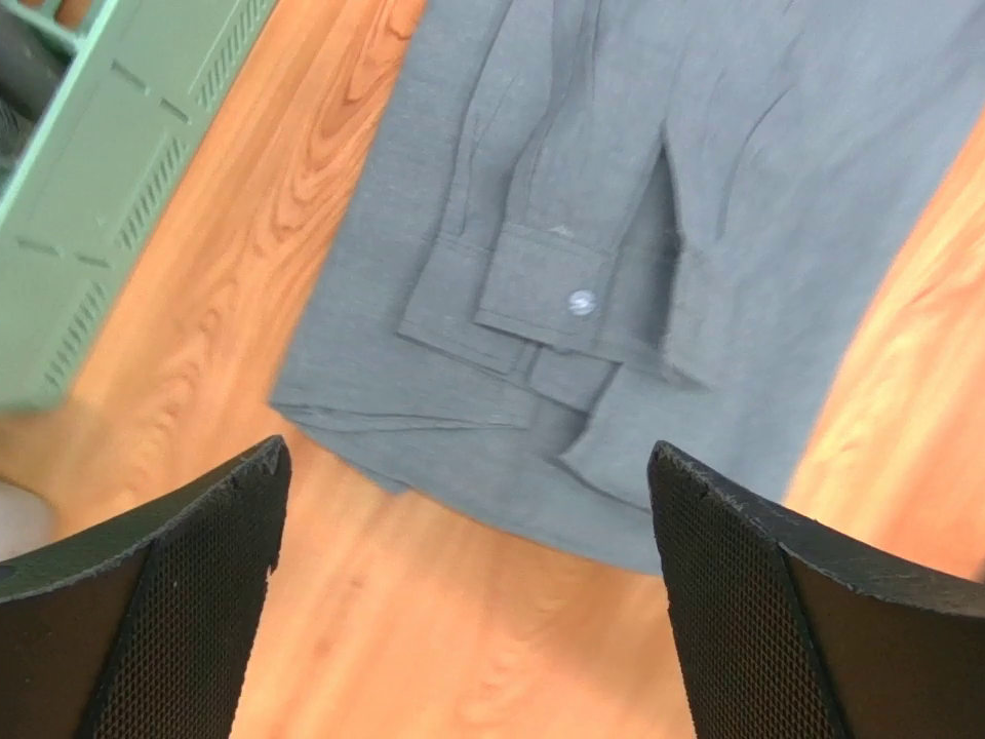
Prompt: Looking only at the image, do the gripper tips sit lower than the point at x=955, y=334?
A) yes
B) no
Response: A)

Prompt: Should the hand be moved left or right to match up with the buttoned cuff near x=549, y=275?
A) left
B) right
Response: B)

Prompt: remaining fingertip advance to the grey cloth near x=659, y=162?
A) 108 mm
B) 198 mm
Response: B)

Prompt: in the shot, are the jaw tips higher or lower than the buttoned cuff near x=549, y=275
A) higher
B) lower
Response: B)

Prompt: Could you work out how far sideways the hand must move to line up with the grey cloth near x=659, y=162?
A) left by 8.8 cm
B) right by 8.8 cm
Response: B)

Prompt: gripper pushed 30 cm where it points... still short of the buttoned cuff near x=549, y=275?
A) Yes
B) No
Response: B)

